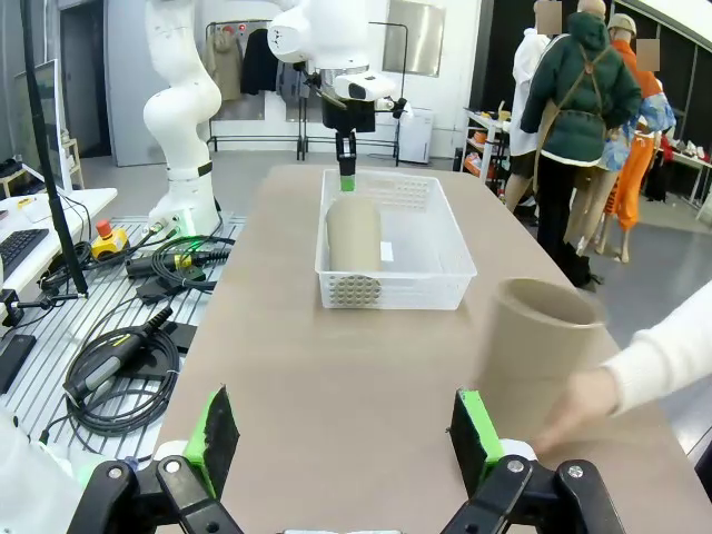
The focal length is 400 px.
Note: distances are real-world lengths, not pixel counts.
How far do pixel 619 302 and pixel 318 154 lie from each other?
3004mm

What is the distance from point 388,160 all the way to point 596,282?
7.683 feet

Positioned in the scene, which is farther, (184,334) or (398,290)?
(184,334)

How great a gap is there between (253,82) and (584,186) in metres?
2.998

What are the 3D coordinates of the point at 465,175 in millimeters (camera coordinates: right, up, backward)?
(307, 304, -1100)

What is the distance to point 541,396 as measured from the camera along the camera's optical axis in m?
0.319

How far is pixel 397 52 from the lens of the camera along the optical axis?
133.23 inches

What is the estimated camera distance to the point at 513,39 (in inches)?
129.01

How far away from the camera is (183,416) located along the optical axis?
1.235ft

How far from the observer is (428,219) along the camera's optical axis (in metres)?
0.747

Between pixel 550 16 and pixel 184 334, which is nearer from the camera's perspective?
pixel 184 334

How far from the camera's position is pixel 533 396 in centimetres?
32.1

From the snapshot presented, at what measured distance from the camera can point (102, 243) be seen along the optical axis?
2.717 ft

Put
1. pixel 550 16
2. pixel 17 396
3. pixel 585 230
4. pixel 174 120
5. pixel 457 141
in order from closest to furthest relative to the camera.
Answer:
1. pixel 17 396
2. pixel 174 120
3. pixel 550 16
4. pixel 585 230
5. pixel 457 141

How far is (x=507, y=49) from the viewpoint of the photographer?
3.343m

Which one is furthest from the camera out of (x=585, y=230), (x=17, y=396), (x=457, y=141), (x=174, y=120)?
(x=457, y=141)

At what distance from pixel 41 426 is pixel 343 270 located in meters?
0.539

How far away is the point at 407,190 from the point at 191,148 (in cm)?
50.2

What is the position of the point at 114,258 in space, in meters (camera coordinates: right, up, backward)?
(-0.569, 0.054, -0.823)

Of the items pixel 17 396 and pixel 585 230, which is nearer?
pixel 17 396

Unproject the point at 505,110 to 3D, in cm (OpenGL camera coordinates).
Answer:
(122.1, 141.7, -299.1)

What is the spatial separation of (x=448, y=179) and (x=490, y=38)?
320.7cm

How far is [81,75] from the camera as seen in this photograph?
3.342m
